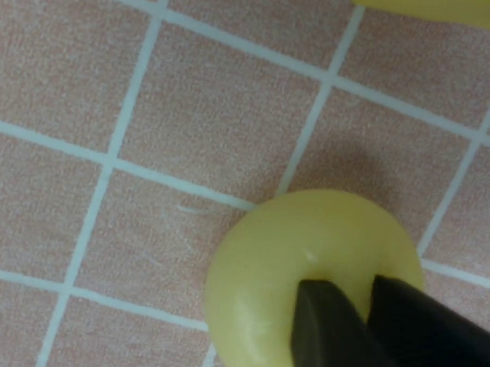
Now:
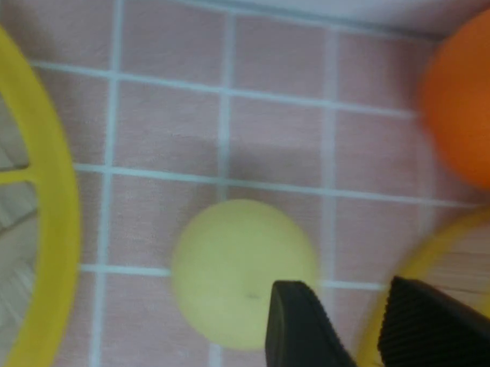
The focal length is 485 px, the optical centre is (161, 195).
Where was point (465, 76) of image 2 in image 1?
out of view
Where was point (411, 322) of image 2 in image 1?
on the gripper
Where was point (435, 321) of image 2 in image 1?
on the gripper
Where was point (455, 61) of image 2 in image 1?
out of view
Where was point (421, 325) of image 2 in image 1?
on the gripper
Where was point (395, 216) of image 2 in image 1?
out of view
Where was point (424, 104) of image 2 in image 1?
out of view
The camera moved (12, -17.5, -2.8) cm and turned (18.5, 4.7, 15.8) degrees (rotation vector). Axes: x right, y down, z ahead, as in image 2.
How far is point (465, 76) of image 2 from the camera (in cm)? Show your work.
Match in image 1: out of view, so can't triangulate
Estimated depth ~ 18.5 cm
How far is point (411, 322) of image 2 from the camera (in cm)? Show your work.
Match in image 1: it moves with the camera, so can't triangulate
Estimated depth ~ 10.6 cm
